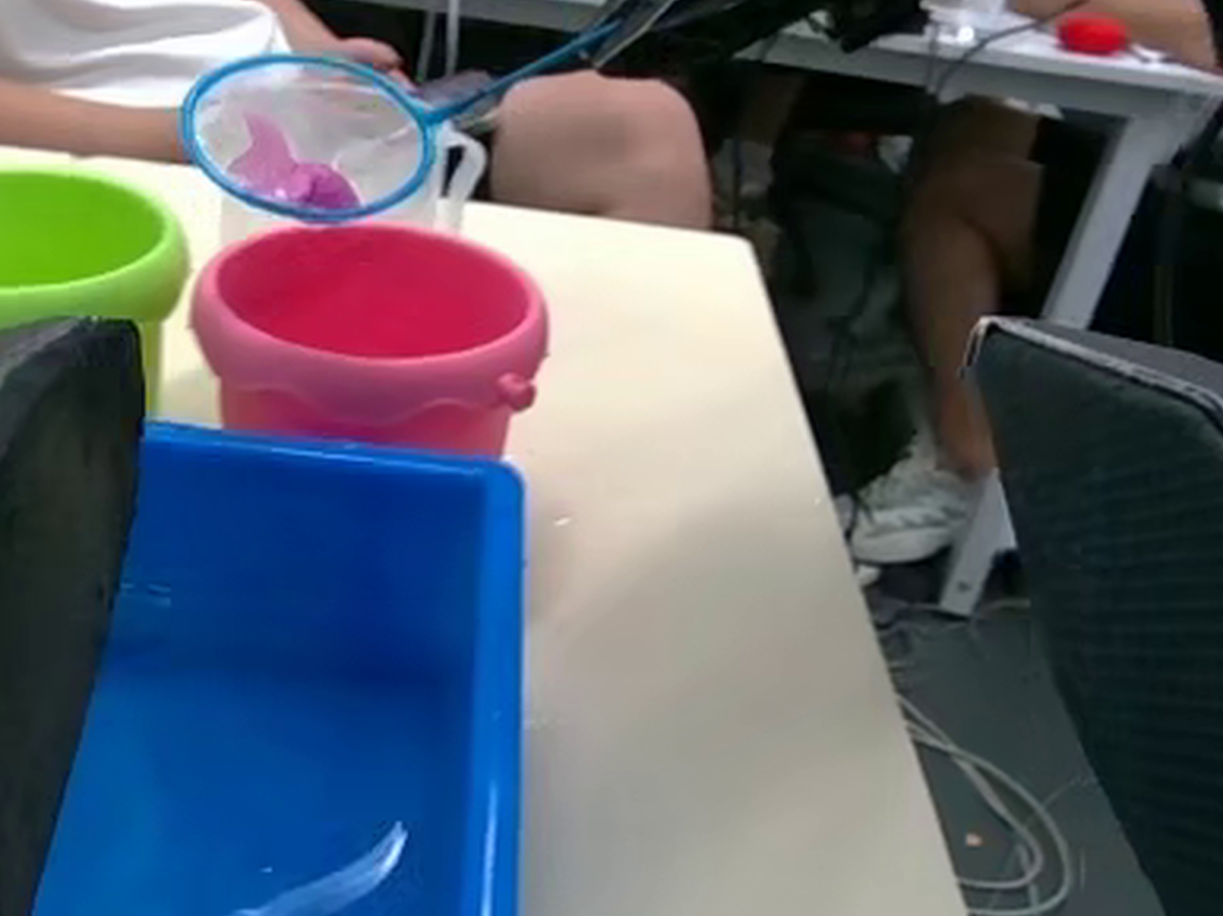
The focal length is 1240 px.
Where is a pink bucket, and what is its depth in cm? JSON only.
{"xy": [365, 330], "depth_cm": 43.7}
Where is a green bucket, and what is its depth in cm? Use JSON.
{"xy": [20, 235], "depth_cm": 44.9}
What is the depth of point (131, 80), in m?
0.948
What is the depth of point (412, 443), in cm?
36.1
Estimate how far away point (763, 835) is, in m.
0.335
